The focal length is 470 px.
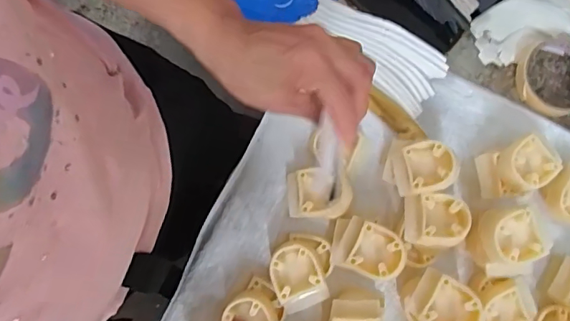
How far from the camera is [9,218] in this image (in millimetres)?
223

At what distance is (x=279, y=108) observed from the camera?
1.087ft

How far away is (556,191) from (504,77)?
0.137m

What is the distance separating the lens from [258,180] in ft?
1.686

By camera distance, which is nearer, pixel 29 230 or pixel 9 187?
pixel 9 187

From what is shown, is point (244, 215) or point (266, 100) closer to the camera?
point (266, 100)

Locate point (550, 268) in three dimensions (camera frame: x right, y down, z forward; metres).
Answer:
(0.278, 0.113, 0.473)

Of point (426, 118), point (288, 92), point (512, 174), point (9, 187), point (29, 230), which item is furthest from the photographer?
point (426, 118)

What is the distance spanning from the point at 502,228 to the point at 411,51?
0.203 metres

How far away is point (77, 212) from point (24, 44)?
4.13 inches

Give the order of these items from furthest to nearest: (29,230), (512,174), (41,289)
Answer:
(512,174) → (41,289) → (29,230)

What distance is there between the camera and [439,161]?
0.449 m

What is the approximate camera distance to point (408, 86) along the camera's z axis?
489 millimetres

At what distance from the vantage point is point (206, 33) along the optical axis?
318 mm

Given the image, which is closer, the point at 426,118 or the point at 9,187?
the point at 9,187

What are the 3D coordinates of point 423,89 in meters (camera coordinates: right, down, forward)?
(0.150, -0.076, 0.489)

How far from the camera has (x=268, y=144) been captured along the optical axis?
51.4 centimetres

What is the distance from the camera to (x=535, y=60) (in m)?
0.510

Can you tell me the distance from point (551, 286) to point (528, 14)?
297 millimetres

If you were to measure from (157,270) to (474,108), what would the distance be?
1.177 feet

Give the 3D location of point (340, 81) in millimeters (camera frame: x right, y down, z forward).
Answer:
(38, -53, 309)

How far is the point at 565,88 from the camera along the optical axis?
1.626ft

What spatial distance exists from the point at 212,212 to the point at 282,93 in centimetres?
23.9
